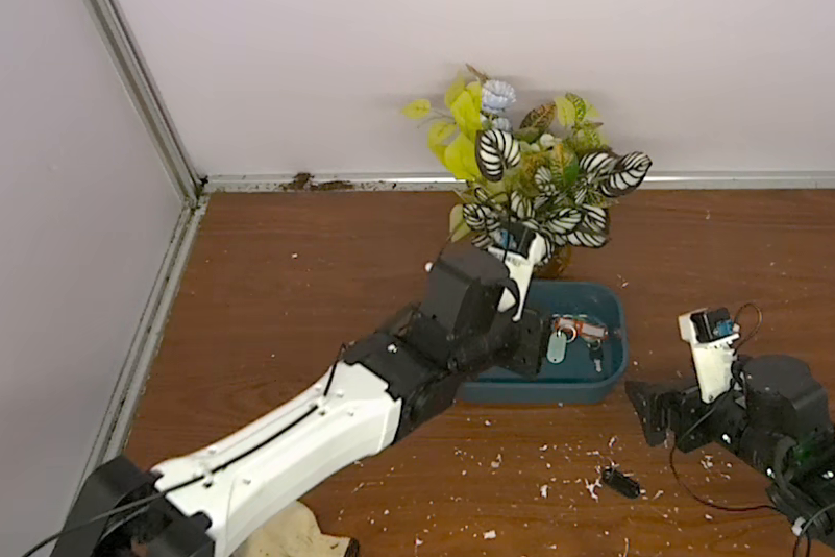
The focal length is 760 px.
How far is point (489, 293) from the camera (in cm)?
64.9
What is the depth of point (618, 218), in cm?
94.9
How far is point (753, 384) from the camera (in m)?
0.668
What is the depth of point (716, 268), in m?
1.142
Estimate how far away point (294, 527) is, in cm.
87.9
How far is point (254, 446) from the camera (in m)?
0.503
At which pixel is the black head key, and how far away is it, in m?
(616, 480), 0.909 m
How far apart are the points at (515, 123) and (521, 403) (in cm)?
37.1
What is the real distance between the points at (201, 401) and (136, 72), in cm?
47.7
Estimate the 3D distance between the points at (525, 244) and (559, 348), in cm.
32.3
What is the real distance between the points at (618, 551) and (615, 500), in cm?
6.0
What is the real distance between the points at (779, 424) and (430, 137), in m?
0.567
